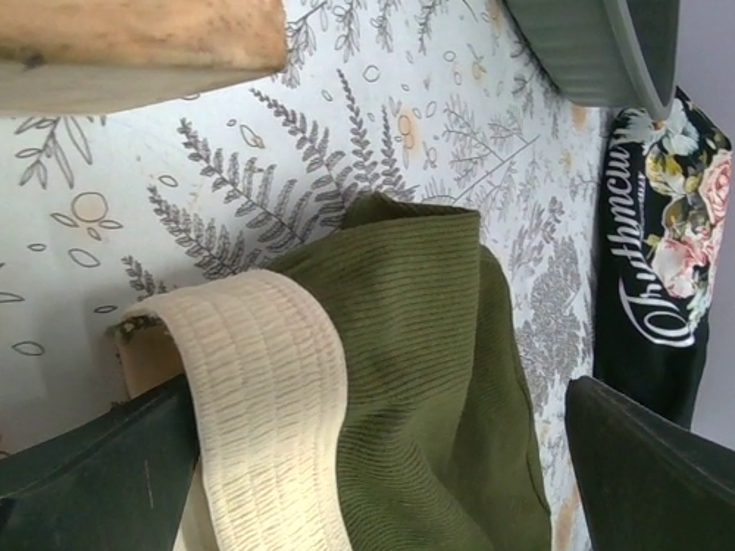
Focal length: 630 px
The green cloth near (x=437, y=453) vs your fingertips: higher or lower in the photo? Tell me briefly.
The green cloth near (x=437, y=453) is lower in the photo.
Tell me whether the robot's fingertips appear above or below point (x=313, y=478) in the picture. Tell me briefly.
The robot's fingertips appear above point (x=313, y=478) in the picture.
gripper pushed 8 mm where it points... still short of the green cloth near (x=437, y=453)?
Yes.
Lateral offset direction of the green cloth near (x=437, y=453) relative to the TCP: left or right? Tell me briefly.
Right!
